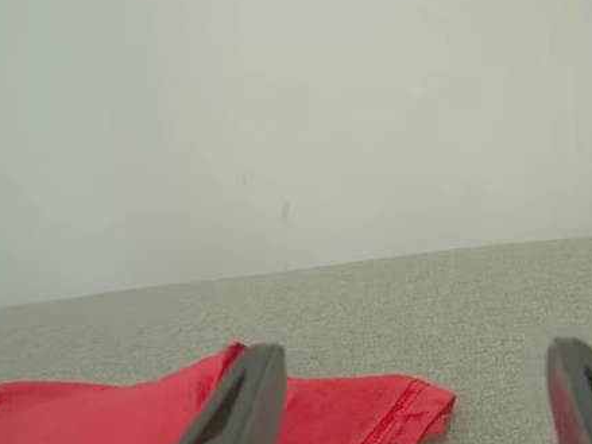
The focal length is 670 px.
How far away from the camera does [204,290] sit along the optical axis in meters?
0.489

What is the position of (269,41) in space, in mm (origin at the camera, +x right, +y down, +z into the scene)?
(-18, -150, 613)

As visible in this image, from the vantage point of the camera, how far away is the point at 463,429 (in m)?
0.265

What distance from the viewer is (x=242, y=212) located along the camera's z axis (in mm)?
663

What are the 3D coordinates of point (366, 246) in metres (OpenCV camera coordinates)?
(0.068, 0.022, 0.645)

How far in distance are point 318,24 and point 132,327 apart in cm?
30.3

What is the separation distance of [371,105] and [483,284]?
257 mm

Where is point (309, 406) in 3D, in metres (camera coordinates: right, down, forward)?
(0.005, 0.070, 0.251)

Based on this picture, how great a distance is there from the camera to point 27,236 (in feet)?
2.349

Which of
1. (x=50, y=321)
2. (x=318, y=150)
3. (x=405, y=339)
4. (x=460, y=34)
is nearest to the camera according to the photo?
(x=405, y=339)

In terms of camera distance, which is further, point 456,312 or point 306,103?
point 306,103

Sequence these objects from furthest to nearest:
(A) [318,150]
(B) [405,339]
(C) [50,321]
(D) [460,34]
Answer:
(A) [318,150] → (D) [460,34] → (C) [50,321] → (B) [405,339]

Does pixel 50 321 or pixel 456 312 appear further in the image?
pixel 50 321

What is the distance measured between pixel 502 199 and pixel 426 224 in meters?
0.075

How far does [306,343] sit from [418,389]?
0.118 meters

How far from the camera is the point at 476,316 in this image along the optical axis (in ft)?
1.158

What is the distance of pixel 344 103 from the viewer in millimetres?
612

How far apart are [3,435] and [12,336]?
0.220 meters

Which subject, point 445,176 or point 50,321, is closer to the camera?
point 50,321

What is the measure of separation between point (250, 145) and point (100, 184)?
0.149m

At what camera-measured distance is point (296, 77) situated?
0.616 m

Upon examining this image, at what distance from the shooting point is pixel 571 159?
0.579 meters

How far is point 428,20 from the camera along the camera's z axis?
1.895 feet
